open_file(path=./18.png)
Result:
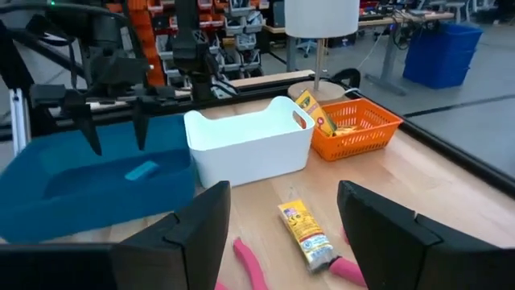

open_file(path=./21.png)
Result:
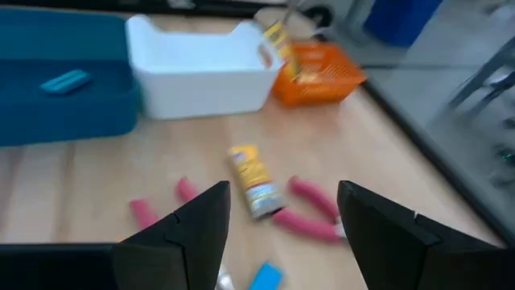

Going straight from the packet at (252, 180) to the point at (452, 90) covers 121.4in.
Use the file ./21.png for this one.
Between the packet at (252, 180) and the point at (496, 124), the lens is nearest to the packet at (252, 180).
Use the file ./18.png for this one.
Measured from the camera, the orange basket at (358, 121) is 21.3in away.
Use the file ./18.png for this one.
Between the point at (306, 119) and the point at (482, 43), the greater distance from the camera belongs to the point at (482, 43).
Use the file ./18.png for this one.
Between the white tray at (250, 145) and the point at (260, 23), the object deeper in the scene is the point at (260, 23).
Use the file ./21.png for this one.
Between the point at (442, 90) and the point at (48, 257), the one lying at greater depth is the point at (442, 90).
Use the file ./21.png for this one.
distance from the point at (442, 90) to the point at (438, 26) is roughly 75.9in
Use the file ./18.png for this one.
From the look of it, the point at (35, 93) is 12.2in from the camera.
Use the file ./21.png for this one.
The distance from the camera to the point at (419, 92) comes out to 95.8in.
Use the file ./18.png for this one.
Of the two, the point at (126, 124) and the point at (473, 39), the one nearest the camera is the point at (126, 124).
